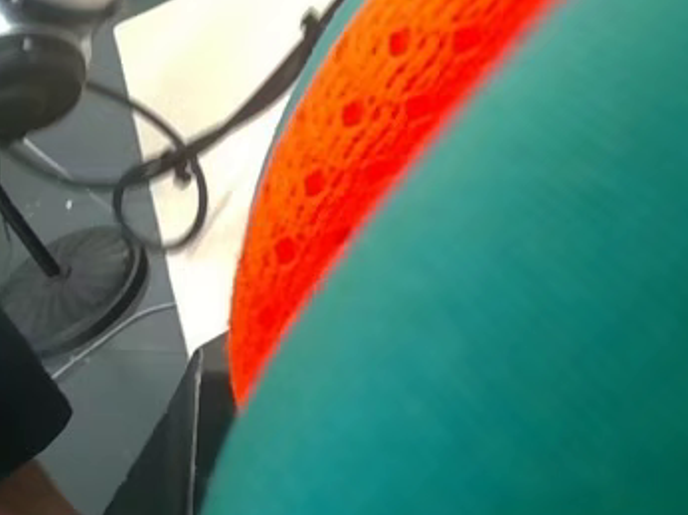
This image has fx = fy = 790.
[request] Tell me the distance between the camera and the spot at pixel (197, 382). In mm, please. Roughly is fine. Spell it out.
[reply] seventy-three millimetres
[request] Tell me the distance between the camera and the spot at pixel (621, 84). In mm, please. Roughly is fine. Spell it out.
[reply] fifty-one millimetres
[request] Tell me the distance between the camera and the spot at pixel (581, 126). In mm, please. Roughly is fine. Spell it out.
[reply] fifty-two millimetres
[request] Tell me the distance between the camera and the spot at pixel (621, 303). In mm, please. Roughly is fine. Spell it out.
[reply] fifty millimetres
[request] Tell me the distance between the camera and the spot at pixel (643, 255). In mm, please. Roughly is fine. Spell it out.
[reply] fifty millimetres
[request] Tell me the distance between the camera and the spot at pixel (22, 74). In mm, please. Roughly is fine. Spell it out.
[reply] three hundred ten millimetres
